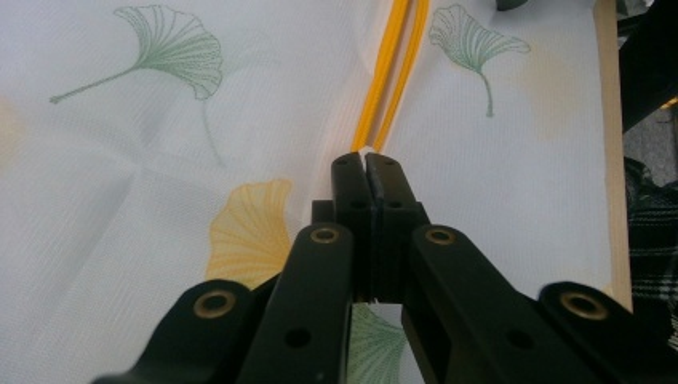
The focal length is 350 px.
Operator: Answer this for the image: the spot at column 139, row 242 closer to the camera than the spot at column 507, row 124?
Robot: Yes.
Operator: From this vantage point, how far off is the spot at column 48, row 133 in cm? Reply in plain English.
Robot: 12 centimeters, roughly.
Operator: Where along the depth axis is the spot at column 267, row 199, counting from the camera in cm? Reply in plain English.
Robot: Somewhere near 12 centimeters.
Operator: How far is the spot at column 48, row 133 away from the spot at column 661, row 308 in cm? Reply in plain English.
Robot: 29 centimeters or so.
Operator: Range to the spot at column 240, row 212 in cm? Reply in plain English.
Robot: I'd say 12 centimeters.
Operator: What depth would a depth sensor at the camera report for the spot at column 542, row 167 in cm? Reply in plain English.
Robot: Looks like 14 centimeters.
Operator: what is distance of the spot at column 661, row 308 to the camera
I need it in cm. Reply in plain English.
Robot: It's about 18 centimeters away.
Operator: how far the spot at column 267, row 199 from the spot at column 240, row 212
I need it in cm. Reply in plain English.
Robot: About 1 centimeter, straight-line.
